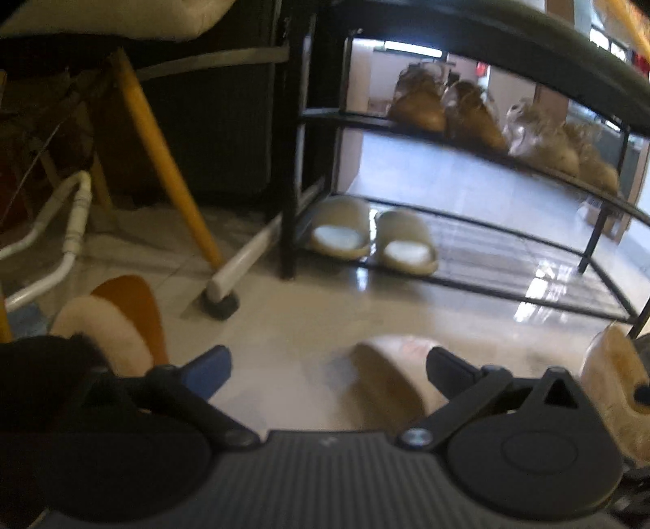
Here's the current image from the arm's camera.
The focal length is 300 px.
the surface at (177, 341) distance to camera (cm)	34
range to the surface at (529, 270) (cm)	59
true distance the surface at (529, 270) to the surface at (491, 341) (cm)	33
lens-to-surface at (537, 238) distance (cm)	65
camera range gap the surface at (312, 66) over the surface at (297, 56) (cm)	22
